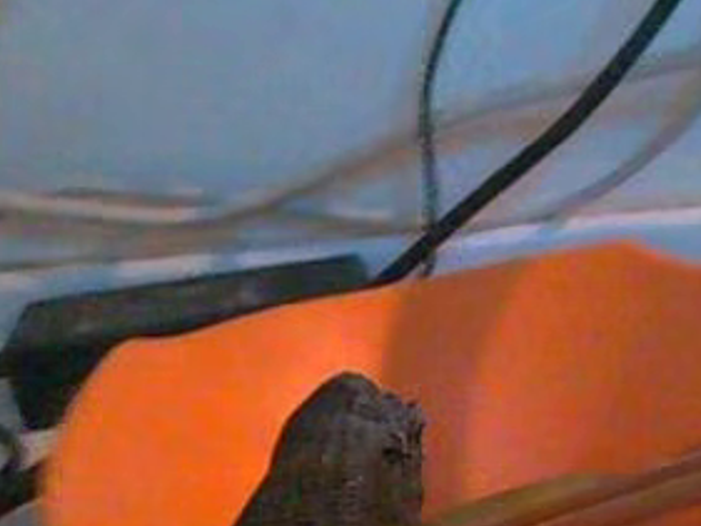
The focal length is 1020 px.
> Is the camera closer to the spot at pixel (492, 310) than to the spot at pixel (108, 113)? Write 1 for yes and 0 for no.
1
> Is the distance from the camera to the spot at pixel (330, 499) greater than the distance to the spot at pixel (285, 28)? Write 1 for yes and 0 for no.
0
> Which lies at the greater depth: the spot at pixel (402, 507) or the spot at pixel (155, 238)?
the spot at pixel (155, 238)
